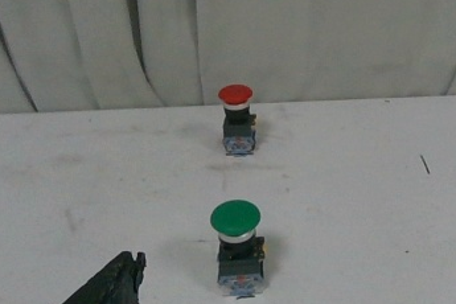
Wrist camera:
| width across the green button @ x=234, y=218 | 0.037 m |
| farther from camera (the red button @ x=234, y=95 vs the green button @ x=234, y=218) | The red button |
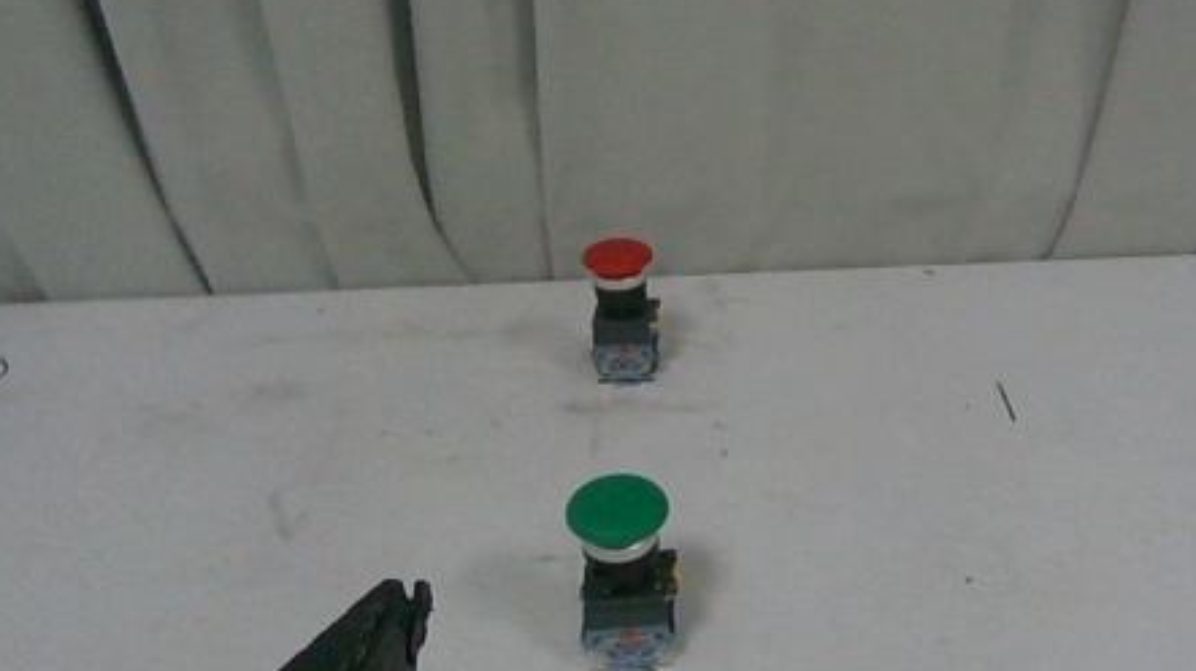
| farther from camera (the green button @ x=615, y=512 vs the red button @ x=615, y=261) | The red button |
